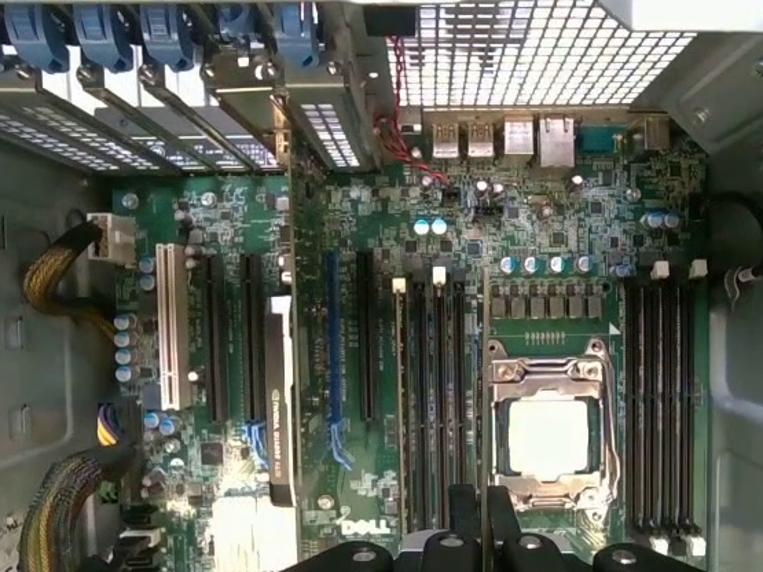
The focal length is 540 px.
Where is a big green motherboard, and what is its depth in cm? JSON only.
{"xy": [408, 305], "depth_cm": 28.7}
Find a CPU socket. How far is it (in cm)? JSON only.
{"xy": [553, 420], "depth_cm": 29.0}
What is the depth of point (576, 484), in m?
0.29
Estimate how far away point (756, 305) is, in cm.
25.9
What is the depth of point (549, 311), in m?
0.29
